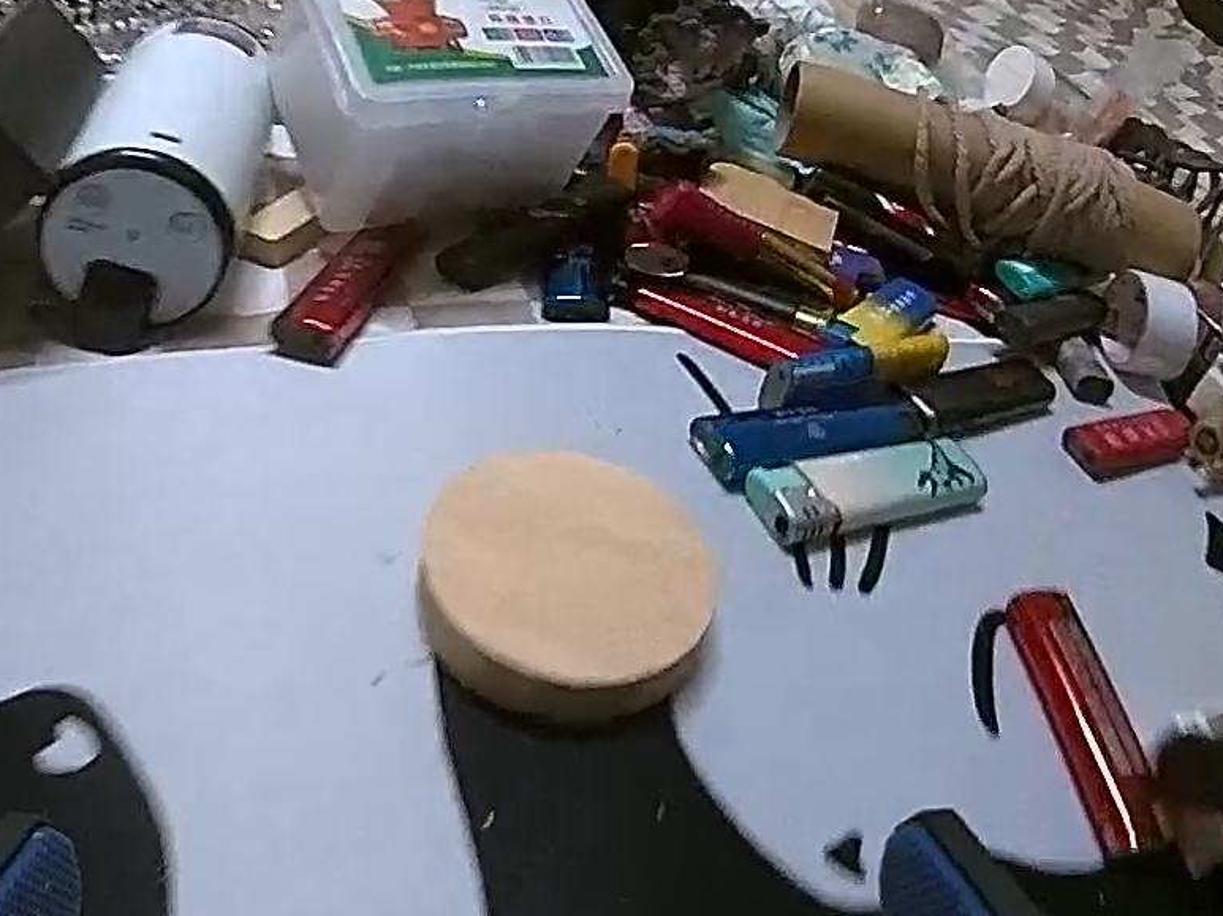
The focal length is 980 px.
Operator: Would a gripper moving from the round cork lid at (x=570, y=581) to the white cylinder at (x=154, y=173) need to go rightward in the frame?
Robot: no
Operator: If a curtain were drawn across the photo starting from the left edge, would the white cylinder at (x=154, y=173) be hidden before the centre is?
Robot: yes
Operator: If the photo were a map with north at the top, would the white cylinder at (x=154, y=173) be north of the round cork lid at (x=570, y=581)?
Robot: yes
